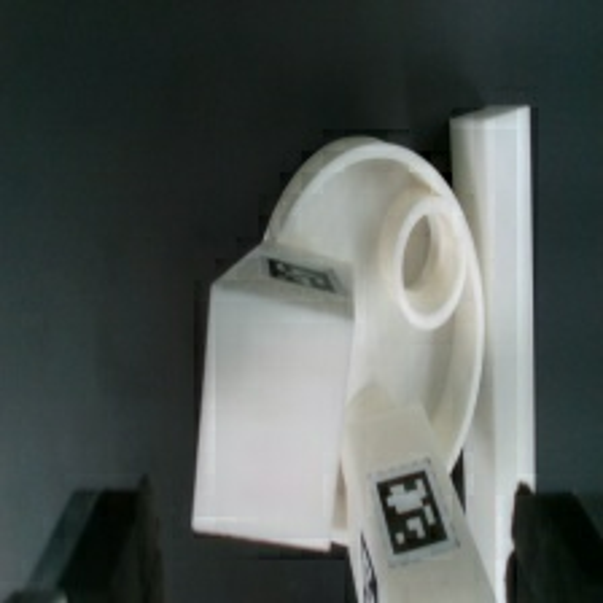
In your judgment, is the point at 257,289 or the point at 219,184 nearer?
the point at 257,289

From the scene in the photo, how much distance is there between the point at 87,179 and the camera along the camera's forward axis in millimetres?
184

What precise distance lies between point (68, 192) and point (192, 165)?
0.052 metres

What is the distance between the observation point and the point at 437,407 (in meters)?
0.210

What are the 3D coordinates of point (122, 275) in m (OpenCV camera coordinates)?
(-0.082, -0.005, 0.191)

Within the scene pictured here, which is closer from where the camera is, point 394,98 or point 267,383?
point 267,383

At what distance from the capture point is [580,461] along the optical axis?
24.1 centimetres

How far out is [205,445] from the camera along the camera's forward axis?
0.343 ft

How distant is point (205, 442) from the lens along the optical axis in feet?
0.343

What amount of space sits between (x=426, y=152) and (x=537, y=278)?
73mm

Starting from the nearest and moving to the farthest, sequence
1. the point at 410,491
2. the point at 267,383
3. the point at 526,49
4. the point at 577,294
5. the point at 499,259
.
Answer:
the point at 267,383
the point at 410,491
the point at 499,259
the point at 526,49
the point at 577,294

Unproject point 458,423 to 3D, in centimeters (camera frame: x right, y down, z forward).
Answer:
(7.0, 3.3, 19.6)

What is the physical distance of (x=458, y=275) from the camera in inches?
7.23

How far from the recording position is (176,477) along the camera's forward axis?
207 millimetres

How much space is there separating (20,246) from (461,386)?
0.199 m

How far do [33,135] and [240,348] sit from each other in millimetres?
133

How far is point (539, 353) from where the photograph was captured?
0.749 feet

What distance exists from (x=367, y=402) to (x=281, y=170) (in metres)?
0.073

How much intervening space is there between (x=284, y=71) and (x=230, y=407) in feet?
0.372

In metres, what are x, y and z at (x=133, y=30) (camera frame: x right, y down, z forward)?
(-0.073, -0.063, 0.180)

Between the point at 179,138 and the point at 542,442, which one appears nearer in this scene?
the point at 179,138

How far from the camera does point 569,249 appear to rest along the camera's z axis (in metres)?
0.223

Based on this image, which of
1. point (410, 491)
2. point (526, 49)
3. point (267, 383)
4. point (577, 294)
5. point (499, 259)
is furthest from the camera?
point (577, 294)
